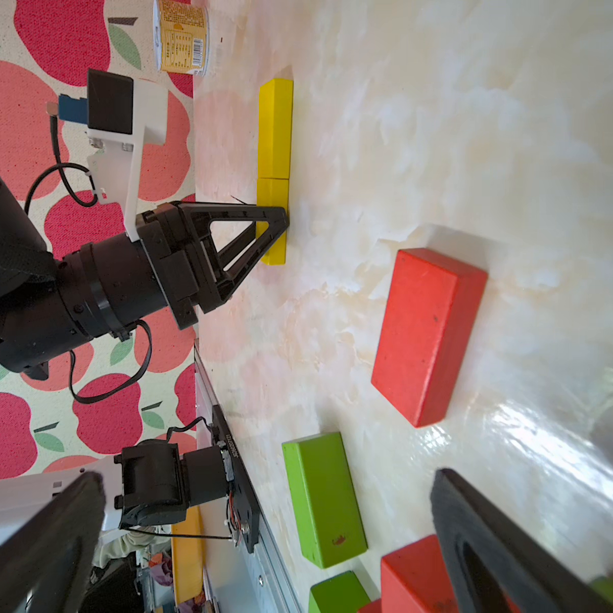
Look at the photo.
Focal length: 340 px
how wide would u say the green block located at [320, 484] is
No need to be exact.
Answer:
4cm
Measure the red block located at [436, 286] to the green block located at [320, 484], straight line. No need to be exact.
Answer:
Estimated: 13cm.
